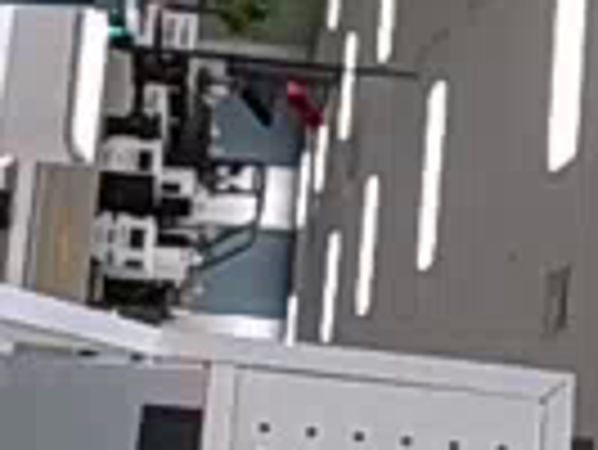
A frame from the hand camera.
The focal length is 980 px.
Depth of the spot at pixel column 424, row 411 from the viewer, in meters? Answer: 0.533
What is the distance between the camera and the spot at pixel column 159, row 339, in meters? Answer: 0.513
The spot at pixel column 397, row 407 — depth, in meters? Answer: 0.531
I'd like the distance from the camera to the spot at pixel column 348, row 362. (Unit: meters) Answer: 0.532
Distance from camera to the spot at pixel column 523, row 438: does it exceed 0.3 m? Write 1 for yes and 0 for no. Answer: 1
